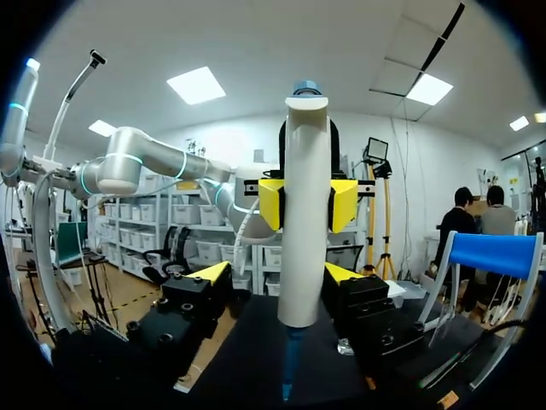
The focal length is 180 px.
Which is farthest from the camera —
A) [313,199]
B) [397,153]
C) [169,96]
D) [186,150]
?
[186,150]

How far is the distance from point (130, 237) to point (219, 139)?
2.14 meters

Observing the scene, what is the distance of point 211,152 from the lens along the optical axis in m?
2.60

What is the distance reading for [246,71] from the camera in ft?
5.35

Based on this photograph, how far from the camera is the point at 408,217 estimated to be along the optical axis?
2083mm

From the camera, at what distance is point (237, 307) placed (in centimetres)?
154.4

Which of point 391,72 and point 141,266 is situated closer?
point 391,72

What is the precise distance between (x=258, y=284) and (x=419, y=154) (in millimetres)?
3014

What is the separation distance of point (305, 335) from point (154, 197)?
285.1cm

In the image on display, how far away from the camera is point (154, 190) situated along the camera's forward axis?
207.5cm

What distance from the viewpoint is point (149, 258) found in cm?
192.8

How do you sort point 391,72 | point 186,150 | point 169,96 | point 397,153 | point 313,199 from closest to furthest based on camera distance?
point 313,199 → point 391,72 → point 169,96 → point 397,153 → point 186,150

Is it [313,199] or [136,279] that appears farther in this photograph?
[136,279]

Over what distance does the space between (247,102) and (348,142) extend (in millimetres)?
1531

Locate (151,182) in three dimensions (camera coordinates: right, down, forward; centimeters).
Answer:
(-177.2, -25.3, 209.9)

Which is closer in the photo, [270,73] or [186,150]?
[270,73]

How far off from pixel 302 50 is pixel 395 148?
1919mm

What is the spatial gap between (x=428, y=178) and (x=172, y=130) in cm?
452.4

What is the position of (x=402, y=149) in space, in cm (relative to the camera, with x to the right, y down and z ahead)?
(192.9, -77.2, 219.9)

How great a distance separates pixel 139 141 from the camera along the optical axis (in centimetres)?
37.0

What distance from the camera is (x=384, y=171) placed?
5.835 feet

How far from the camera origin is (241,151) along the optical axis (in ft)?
8.28

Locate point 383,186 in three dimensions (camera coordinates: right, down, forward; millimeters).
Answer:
(1473, -188, 2171)
